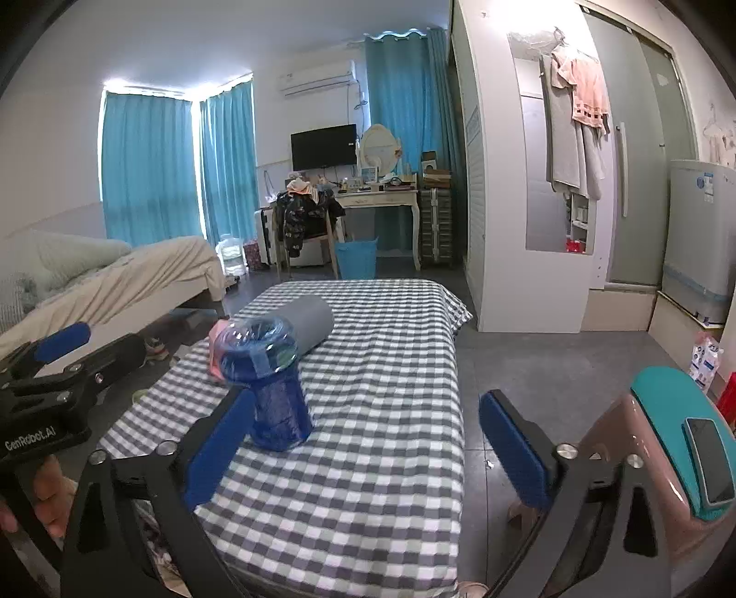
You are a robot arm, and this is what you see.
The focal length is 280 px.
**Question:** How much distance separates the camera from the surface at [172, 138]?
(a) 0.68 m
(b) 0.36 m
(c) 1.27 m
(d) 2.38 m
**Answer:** (d)

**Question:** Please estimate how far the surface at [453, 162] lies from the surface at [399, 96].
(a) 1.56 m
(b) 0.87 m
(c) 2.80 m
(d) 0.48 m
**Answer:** (b)

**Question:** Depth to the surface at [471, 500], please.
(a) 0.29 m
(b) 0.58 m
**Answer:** (b)

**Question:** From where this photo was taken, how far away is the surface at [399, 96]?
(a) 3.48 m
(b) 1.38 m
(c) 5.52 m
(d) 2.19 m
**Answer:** (d)

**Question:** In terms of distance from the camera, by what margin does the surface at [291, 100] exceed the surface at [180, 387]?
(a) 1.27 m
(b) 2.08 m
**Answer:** (b)

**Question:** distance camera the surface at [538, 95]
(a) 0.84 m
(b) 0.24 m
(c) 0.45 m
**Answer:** (a)

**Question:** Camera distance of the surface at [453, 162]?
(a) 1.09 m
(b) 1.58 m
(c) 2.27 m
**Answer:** (c)

